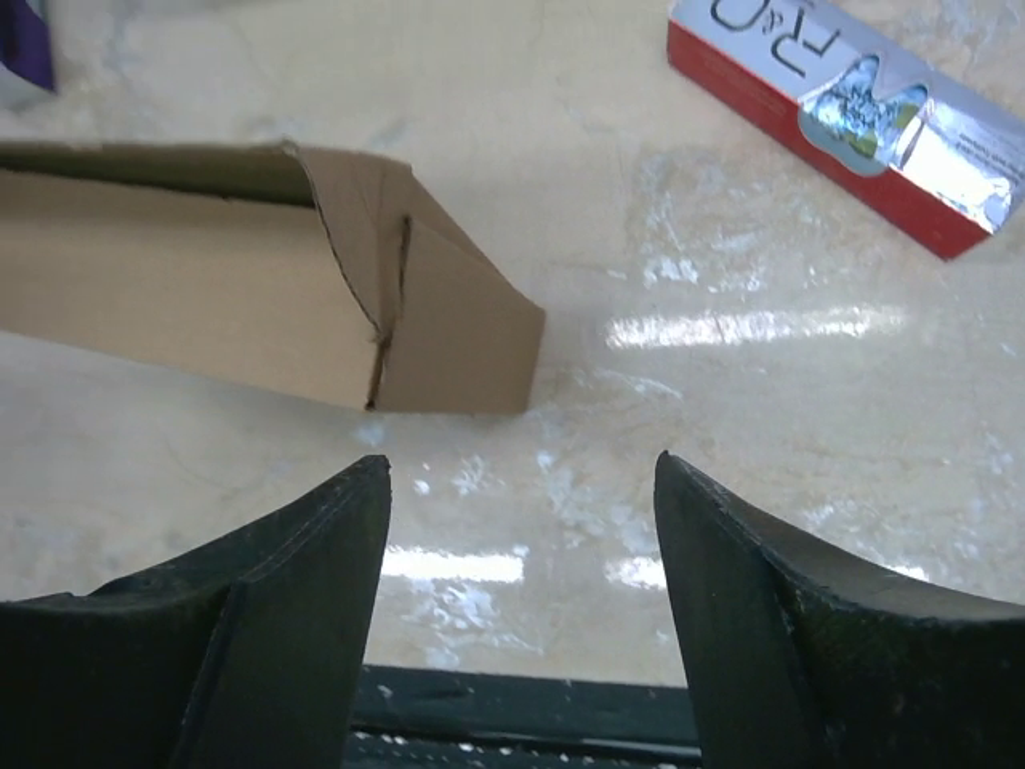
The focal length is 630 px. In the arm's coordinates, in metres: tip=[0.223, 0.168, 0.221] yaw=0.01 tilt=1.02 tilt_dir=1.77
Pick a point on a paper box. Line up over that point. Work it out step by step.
Paper box: pixel (931, 152)
Going straight down, the gripper lands at: (631, 468)
Offset right in the image ≈ 0.142 m
Offset up in the image ≈ 0.141 m
Image right, in the arm's axes = (cos(yaw), sin(yaw)) = (cos(0.01), sin(0.01)) = (1.000, 0.010)
Image up, in the arm's axes = (-sin(yaw), cos(yaw)) = (-0.010, 1.000)
Move = offset right * image right + offset up * image up = 0.142 * (1.000, 0.010) + 0.141 * (-0.010, 1.000) = (0.141, 0.142) m
Goal = tip + move = (0.223, 0.168) + (0.141, 0.142) = (0.364, 0.310) m
Distance to move = sqrt(0.141^2 + 0.142^2) = 0.200 m
Lined up to begin with (within 0.02 m)? 0.200 >= 0.02, so no
